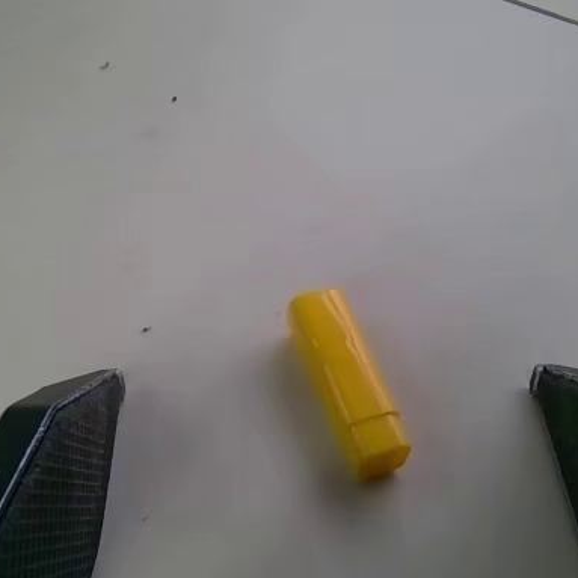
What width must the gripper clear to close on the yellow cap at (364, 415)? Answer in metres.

0.010 m

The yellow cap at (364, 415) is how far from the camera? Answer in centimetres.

9.4 cm

